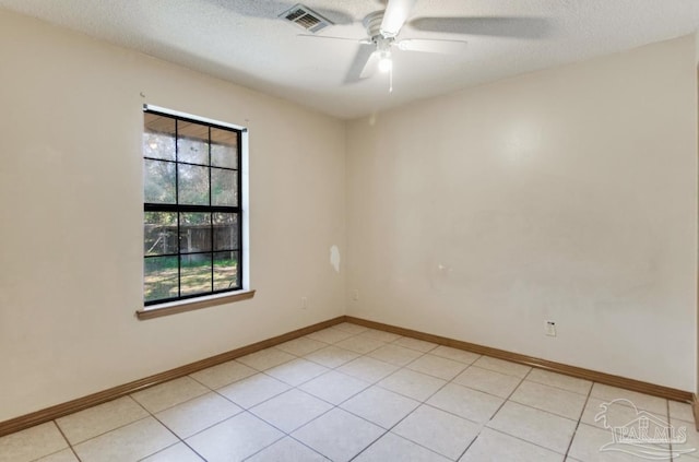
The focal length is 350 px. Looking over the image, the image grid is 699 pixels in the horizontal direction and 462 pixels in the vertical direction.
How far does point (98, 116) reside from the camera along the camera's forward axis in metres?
2.41

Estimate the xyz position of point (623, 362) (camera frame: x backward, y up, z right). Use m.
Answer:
(-2.62, -0.97, 2.03)

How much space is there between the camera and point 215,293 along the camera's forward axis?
3172 mm

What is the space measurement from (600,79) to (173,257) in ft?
11.8

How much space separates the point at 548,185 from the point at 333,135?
2375 millimetres

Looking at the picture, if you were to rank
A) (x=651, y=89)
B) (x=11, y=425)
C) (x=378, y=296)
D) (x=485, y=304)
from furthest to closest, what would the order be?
(x=378, y=296)
(x=485, y=304)
(x=651, y=89)
(x=11, y=425)

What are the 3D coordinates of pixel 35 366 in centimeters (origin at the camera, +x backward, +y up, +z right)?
(-217, -83, -193)

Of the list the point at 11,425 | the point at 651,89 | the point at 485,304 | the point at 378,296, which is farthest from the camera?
the point at 378,296

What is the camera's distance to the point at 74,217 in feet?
7.57

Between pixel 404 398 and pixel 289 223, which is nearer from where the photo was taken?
pixel 404 398

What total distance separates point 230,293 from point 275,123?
1.72m

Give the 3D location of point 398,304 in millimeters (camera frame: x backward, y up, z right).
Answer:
(-3904, -809, 538)

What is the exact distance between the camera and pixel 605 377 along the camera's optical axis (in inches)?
105

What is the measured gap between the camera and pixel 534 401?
2.44 meters

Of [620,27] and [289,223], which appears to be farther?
[289,223]

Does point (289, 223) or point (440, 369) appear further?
point (289, 223)

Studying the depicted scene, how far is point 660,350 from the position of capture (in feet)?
8.17

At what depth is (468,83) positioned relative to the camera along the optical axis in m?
3.19

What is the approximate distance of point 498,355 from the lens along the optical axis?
10.5 feet

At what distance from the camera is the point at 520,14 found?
83.7 inches

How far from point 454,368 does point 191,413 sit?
6.70 ft

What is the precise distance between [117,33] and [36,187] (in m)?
1.12

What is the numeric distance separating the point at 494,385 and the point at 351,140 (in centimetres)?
300
